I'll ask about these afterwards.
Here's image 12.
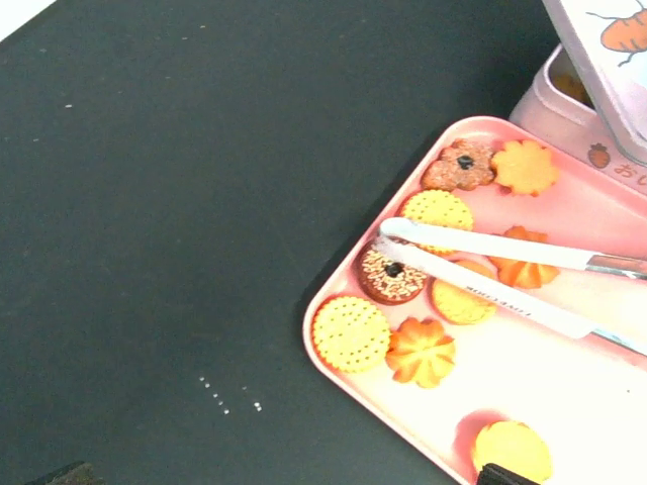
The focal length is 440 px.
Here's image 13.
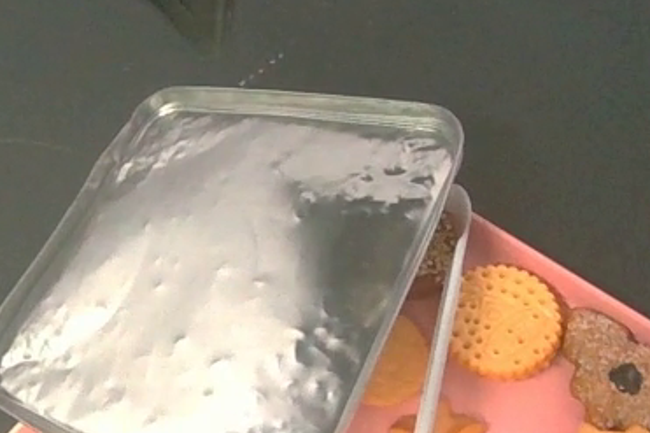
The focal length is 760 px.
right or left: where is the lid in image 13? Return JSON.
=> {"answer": "left"}
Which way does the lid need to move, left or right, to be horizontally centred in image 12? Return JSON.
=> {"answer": "left"}
